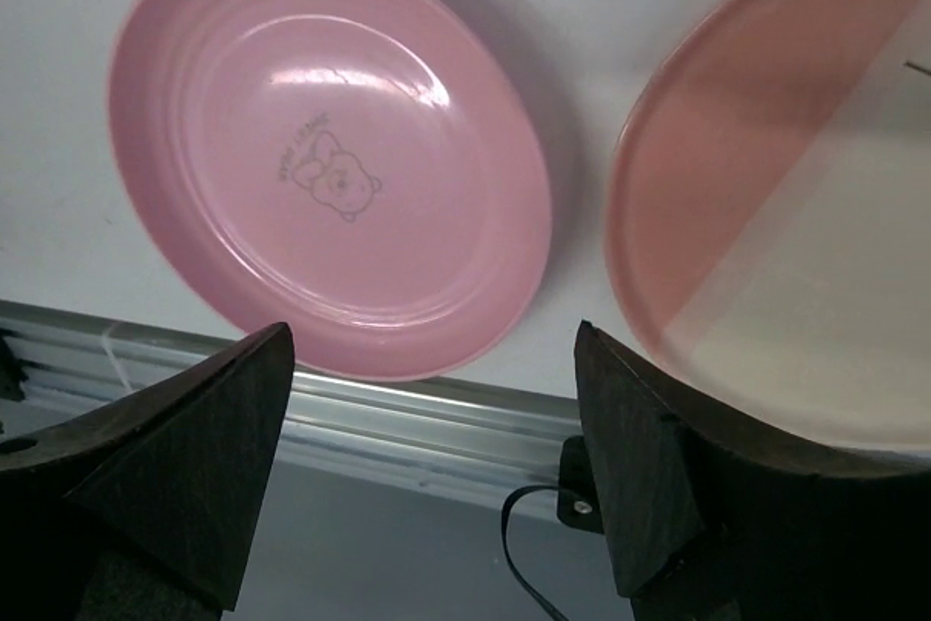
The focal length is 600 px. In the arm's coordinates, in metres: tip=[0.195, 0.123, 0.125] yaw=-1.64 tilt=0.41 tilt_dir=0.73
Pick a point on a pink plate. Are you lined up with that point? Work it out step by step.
Pink plate: pixel (333, 152)
Where the gripper would land: (523, 163)
Error right in the image ≈ -0.087 m
Error up in the image ≈ -0.009 m
Image right, in the arm's axes = (cos(yaw), sin(yaw)) = (cos(-1.64), sin(-1.64)) = (-0.069, -0.998)
Image up, in the arm's axes = (-sin(yaw), cos(yaw)) = (0.998, -0.069)
Move = error right * image right + error up * image up = -0.087 * (-0.069, -0.998) + (-0.009) * (0.998, -0.069) = (-0.003, 0.087) m
Goal = tip + move = (0.195, 0.123) + (-0.003, 0.087) = (0.192, 0.210) m
Distance to move = sqrt((-0.003)^2 + 0.087^2) = 0.087 m
Lined up (within 0.02 m)? 0.087 >= 0.02, so no
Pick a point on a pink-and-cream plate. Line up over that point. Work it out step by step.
Pink-and-cream plate: pixel (786, 221)
Where the gripper would land: (523, 163)
Error right in the image ≈ 0.099 m
Error up in the image ≈ -0.012 m
Image right, in the arm's axes = (cos(yaw), sin(yaw)) = (cos(-1.64), sin(-1.64)) = (-0.069, -0.998)
Image up, in the arm's axes = (-sin(yaw), cos(yaw)) = (0.998, -0.069)
Move = error right * image right + error up * image up = 0.099 * (-0.069, -0.998) + (-0.012) * (0.998, -0.069) = (-0.019, -0.098) m
Goal = tip + move = (0.195, 0.123) + (-0.019, -0.098) = (0.176, 0.025) m
Distance to move = sqrt((-0.019)^2 + (-0.098)^2) = 0.100 m
Already lined up (within 0.02 m)? 0.100 >= 0.02, so no
